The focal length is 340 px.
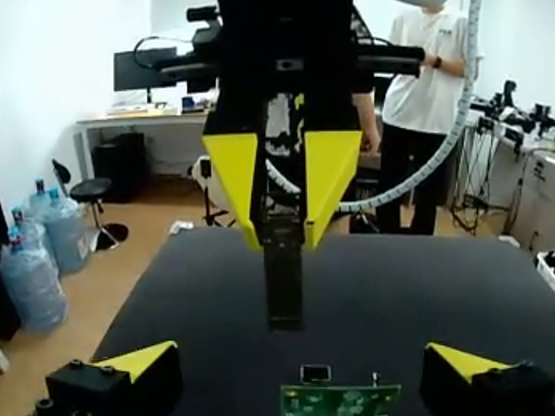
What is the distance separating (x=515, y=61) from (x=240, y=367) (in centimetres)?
310.2

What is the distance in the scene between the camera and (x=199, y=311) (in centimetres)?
42.1

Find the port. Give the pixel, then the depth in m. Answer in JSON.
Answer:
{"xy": [317, 376], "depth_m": 0.163}

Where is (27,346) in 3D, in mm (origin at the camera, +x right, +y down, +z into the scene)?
(-1177, 615, 1147)

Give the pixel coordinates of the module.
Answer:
(283, 274)

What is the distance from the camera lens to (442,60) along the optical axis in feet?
3.876

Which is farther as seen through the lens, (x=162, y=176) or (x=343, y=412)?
(x=162, y=176)

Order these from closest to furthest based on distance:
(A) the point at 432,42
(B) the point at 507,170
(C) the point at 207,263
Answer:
(C) the point at 207,263
(A) the point at 432,42
(B) the point at 507,170

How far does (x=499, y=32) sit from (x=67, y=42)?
3.446 meters

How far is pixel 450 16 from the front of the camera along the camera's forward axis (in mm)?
1119

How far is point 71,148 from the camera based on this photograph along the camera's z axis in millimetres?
2231

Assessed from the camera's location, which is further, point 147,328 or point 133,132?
point 133,132

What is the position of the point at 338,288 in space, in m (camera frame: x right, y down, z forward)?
(0.086, 0.115, 0.466)

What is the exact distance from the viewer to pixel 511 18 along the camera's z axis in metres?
2.020

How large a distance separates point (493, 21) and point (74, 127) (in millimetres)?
3507

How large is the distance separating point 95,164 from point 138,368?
9.371 feet

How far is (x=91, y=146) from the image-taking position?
8.158 feet

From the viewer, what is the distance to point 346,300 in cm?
44.4

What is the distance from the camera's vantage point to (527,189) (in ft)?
5.181
